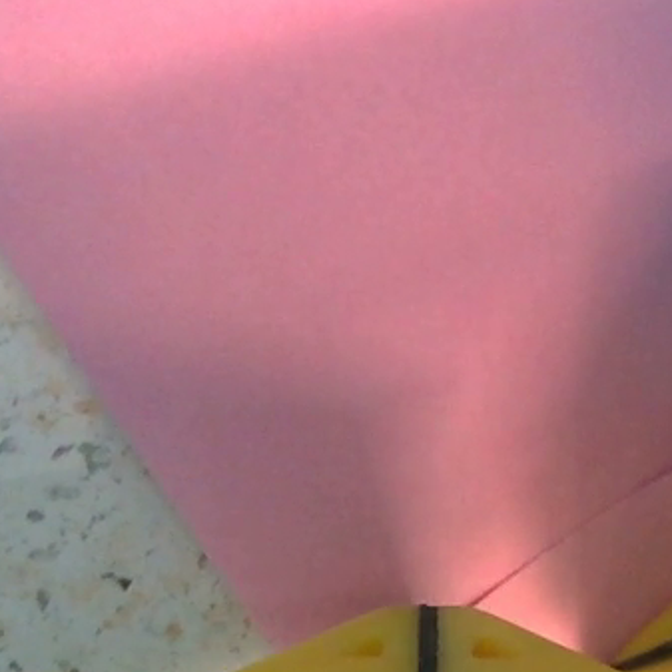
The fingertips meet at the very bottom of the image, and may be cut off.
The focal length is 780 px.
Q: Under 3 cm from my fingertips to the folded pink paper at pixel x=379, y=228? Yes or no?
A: No
